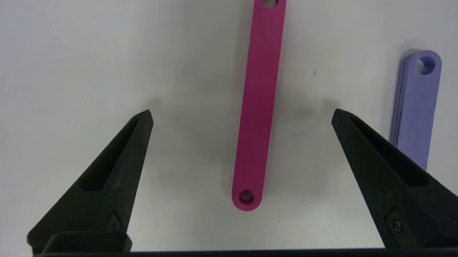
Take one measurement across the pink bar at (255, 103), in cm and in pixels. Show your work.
Physical size ~ 1.7 cm
Opposite edges: (242, 102), (273, 106)
Apparent size = sqrt((273 - 242)**2 + (106 - 102)**2) = 31 px
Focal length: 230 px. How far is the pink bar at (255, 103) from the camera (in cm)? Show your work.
Depth = focal length * physical size / apparent size = 230 * 1.7 / 31 = 12.6 cm
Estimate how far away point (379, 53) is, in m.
0.14
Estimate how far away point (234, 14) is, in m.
0.14
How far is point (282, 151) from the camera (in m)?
0.14
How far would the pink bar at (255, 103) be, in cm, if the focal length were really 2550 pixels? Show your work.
Depth = focal length * physical size / apparent size = 2550 * 1.7 / 31 = 139.8 cm
